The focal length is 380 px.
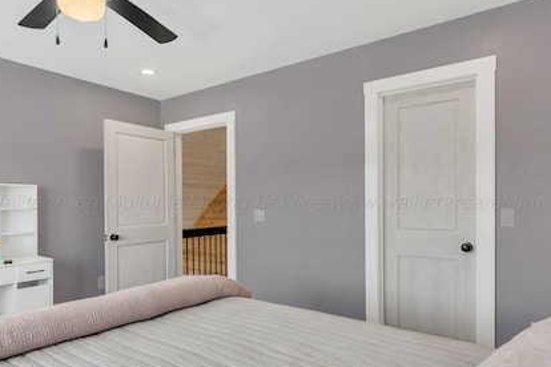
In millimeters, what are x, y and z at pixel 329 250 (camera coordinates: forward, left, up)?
(3162, -435, -557)

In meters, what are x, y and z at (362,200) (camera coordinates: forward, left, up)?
(3.00, -0.66, -0.13)

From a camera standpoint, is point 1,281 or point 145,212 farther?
point 145,212

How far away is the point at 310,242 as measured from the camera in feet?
10.7

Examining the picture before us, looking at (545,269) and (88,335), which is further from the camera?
(545,269)

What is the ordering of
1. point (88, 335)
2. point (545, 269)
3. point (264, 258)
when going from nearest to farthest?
point (88, 335), point (545, 269), point (264, 258)

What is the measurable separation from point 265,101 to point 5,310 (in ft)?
9.03

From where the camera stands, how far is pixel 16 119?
10.6 ft

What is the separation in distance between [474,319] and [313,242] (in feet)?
4.17

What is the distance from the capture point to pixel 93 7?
1.65 metres

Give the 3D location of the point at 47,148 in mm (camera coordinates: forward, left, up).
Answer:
(3403, 2072, 315)

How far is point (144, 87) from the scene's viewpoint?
396 cm

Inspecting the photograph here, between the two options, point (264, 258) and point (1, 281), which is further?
point (264, 258)

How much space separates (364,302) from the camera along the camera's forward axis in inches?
117

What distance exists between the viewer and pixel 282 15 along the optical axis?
8.39 feet

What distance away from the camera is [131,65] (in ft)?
11.0

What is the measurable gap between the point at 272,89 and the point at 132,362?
2.76 m

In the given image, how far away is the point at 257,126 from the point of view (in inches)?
143

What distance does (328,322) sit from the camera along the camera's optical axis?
5.64 feet

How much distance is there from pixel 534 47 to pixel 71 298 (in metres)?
4.11

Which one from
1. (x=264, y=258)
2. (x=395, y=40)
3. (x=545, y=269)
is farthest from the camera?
(x=264, y=258)

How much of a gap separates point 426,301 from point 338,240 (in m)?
0.77

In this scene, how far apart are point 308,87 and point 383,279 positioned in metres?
1.70
